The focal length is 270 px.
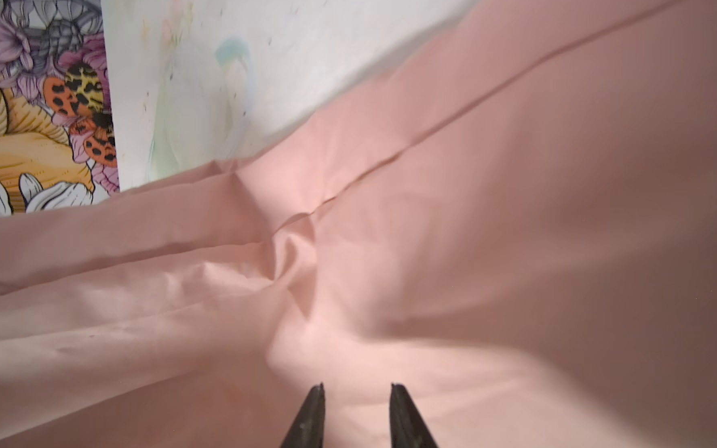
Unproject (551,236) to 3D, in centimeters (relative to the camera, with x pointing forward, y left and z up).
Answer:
(9.6, -6.8, -0.5)

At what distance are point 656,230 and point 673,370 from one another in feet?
0.13

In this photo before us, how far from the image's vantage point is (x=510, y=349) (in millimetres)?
105

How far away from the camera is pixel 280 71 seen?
184 millimetres

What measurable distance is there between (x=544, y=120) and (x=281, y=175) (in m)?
0.13

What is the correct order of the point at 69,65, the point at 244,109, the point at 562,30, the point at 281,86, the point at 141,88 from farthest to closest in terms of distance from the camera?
the point at 69,65
the point at 141,88
the point at 244,109
the point at 281,86
the point at 562,30

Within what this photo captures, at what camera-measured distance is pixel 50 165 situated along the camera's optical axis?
0.45 meters

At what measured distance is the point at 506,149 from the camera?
0.333 ft

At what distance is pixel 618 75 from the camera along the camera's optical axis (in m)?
0.08

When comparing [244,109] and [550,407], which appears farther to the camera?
[244,109]

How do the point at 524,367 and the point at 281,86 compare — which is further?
the point at 281,86

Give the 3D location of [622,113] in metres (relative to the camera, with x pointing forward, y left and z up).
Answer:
(0.084, -0.079, 0.031)

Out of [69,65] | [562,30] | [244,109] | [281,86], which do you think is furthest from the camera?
[69,65]

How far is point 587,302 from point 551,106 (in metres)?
0.06

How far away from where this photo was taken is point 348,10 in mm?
146

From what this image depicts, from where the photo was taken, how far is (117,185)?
0.51m

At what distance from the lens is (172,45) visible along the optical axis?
11.47 inches

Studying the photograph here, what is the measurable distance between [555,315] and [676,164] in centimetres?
5.3

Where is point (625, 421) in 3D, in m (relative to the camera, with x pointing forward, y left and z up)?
(0.086, -0.089, -0.061)

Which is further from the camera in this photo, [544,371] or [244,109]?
[244,109]

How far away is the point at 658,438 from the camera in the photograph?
0.08 metres

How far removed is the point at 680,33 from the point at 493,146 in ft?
0.16
